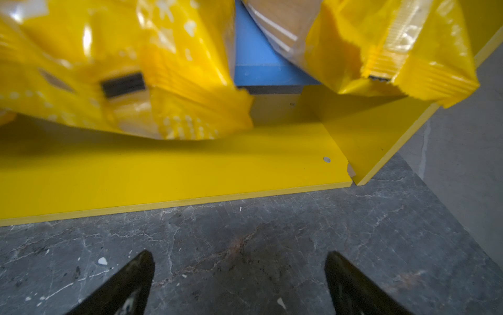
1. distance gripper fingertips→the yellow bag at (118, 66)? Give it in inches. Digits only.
3.6
